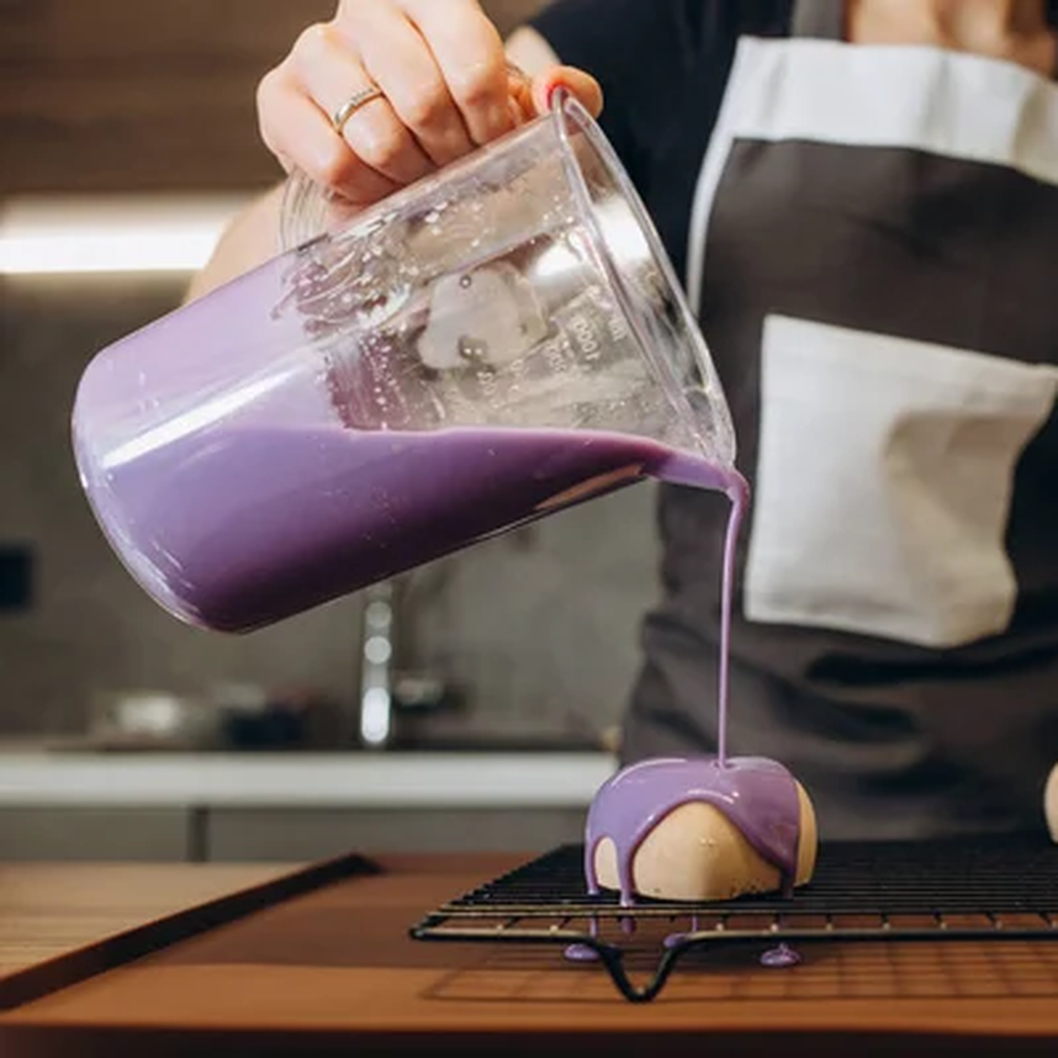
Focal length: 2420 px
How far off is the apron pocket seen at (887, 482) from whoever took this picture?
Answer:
Looks like 112.9 centimeters.
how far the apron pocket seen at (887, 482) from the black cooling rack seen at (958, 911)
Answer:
I get 38.3 centimeters.
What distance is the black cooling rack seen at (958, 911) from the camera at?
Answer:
It's 77.4 centimeters away.
